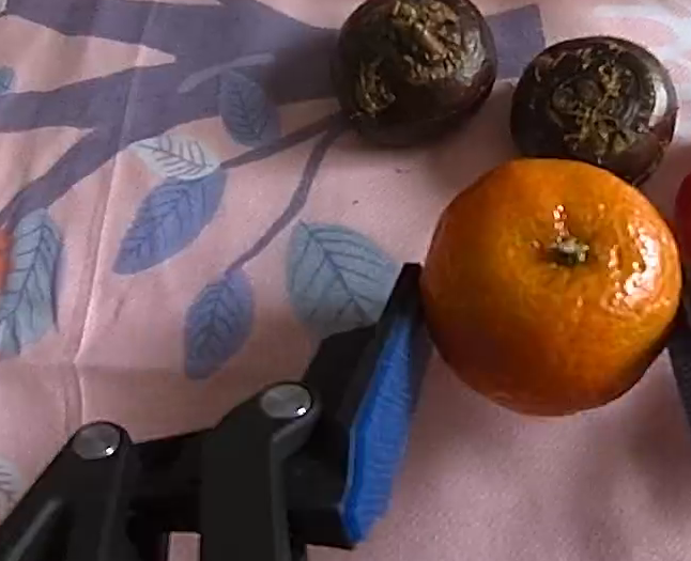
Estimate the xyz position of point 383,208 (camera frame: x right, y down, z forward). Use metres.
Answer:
(0.009, -0.017, 0.159)

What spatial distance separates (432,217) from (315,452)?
0.084 meters

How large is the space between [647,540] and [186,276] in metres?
0.119

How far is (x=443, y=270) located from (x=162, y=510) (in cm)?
5.9

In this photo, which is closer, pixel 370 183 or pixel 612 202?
pixel 612 202

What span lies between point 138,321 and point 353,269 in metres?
0.056

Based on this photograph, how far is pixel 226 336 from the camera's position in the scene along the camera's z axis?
6.04 inches

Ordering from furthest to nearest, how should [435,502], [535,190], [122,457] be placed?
[435,502] > [535,190] > [122,457]

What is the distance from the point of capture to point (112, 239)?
168 millimetres

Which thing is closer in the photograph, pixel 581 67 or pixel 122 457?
pixel 122 457

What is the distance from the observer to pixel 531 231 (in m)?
0.102

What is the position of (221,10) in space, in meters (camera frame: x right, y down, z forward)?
(-0.042, -0.080, 0.190)

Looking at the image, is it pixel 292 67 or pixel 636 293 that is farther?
pixel 292 67

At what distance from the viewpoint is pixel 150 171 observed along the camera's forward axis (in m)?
0.173

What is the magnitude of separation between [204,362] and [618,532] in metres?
0.096

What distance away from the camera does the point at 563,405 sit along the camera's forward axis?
0.105 m

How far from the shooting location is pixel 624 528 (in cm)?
12.2

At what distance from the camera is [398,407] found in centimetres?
10.3

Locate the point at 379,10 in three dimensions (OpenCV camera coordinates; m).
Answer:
(0.006, -0.064, 0.148)

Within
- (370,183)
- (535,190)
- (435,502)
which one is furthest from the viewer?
(370,183)

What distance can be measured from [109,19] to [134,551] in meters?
0.177

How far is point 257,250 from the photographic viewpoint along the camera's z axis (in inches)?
6.31

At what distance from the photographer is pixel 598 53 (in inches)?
5.41
